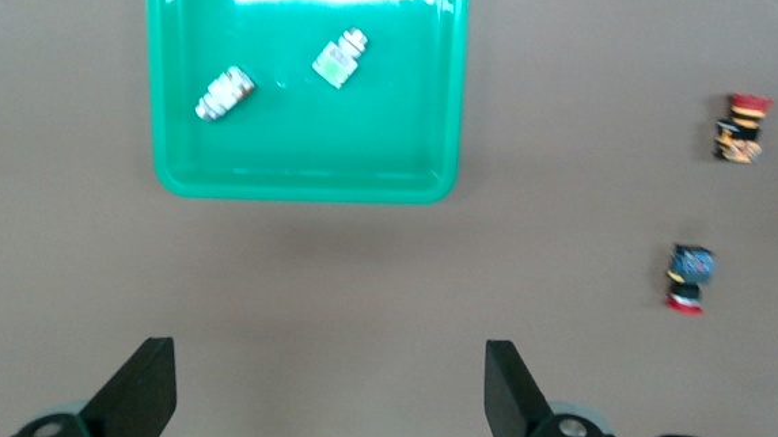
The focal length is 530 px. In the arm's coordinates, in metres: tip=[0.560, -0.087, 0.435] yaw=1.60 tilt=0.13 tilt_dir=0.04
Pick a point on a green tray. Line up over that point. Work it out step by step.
Green tray: pixel (375, 140)
Going straight down, the gripper lands at: (355, 121)
Offset right in the image ≈ 0.022 m
Offset up in the image ≈ -0.023 m
Image right, in the arm's axes = (cos(yaw), sin(yaw)) = (cos(1.60), sin(1.60)) = (-0.029, 1.000)
Image up, in the arm's axes = (-sin(yaw), cos(yaw)) = (-1.000, -0.029)
Move = offset right × image right + offset up × image up = 0.022 × (-0.029, 1.000) + (-0.023) × (-1.000, -0.029) = (0.022, 0.023) m
Target = tip + move = (0.560, -0.087) + (0.022, 0.023) = (0.582, -0.064) m
Length of the move = √(0.022² + 0.023²) = 0.032 m
Lined up before moving (within 0.02 m)? 0.032 ≥ 0.02, so no
